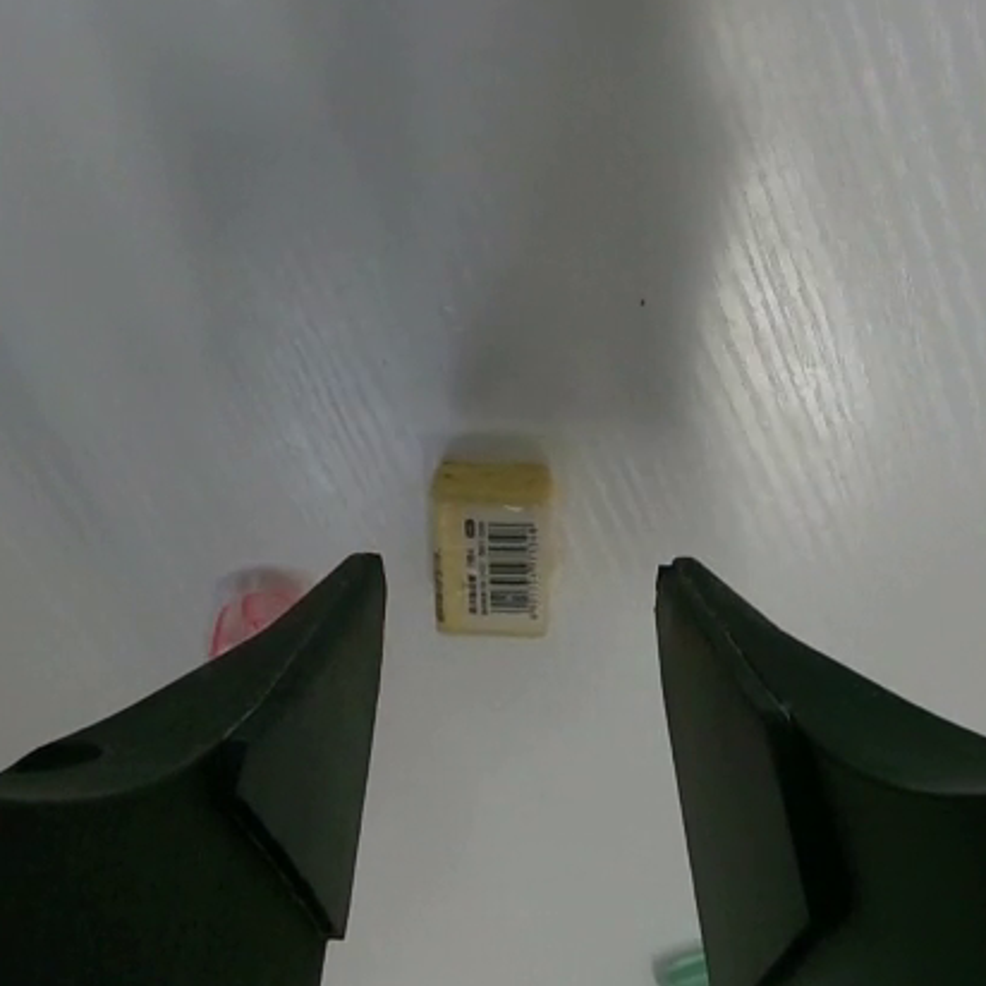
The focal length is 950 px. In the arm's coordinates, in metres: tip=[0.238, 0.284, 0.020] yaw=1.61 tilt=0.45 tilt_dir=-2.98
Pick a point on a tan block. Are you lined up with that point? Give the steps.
Tan block: pixel (491, 542)
Where the gripper would land: (530, 482)
Error right in the image ≈ -0.007 m
Error up in the image ≈ -0.012 m
Image right, in the arm's axes = (cos(yaw), sin(yaw)) = (cos(1.61), sin(1.61)) = (-0.039, 0.999)
Image up, in the arm's axes = (-sin(yaw), cos(yaw)) = (-0.999, -0.039)
Move = error right × image right + error up × image up = -0.007 × (-0.039, 0.999) + (-0.012) × (-0.999, -0.039) = (0.012, -0.007) m
Goal = tip + move = (0.238, 0.284) + (0.012, -0.007) = (0.250, 0.277) m
Length of the move = √(0.012² + (-0.007)²) = 0.014 m
Lined up (within 0.02 m)? 0.014 < 0.02, so yes
